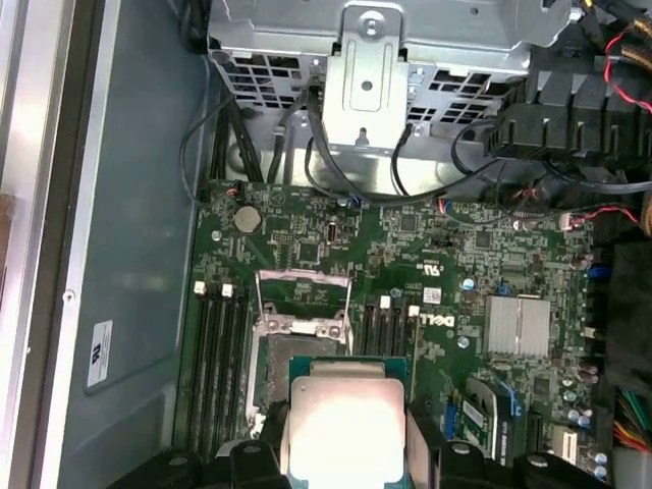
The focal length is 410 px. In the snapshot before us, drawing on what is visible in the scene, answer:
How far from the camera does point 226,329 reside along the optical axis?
0.304 meters

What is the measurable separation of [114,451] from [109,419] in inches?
1.02

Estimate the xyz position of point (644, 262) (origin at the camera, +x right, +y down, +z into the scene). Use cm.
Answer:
(20.3, 0.9, 25.4)

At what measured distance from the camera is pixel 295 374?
152mm

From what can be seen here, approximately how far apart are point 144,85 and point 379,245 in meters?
0.189

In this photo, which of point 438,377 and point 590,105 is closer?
point 590,105

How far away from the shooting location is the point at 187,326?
0.306 metres

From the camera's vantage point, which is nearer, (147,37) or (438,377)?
(147,37)

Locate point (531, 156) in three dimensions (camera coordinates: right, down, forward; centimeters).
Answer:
(13.2, -5.9, 25.6)

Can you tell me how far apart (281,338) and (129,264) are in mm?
126

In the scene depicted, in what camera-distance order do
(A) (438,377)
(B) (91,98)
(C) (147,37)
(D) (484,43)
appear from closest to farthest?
(B) (91,98), (C) (147,37), (D) (484,43), (A) (438,377)

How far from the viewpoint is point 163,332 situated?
0.275 m

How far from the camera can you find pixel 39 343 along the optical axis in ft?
0.518

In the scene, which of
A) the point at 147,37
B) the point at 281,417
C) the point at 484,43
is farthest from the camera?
the point at 484,43

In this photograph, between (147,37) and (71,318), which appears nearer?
(71,318)

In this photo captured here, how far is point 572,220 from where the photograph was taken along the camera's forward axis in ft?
0.994

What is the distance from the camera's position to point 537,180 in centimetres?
29.8

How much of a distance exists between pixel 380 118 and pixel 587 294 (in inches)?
8.36

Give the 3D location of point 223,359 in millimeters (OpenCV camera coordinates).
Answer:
(-75, 83, 303)

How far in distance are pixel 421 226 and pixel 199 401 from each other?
0.702 ft

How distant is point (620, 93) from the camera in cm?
22.8

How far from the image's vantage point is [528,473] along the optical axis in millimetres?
99

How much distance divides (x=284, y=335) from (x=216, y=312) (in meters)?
0.055
